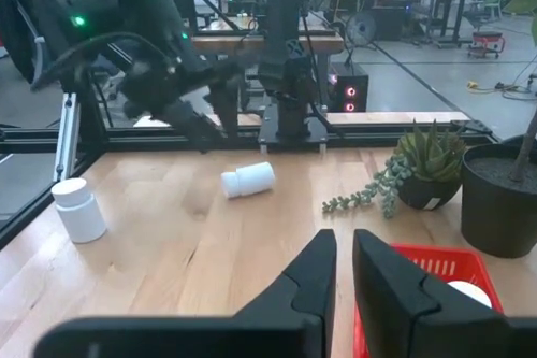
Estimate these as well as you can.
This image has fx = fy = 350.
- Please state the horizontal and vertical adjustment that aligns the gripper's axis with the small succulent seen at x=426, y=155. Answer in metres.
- Right by 0.129 metres, then down by 0.052 metres
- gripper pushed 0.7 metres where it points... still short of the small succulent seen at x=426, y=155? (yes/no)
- No
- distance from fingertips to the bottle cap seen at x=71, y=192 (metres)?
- 0.398 metres
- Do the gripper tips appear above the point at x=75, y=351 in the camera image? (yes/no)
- Yes
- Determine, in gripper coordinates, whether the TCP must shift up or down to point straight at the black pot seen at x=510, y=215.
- Down
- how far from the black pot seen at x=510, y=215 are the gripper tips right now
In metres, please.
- 0.320 metres
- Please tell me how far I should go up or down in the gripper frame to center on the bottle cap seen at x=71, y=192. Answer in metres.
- Down by 0.081 metres
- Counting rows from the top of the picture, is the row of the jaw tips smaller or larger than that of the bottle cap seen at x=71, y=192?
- Larger
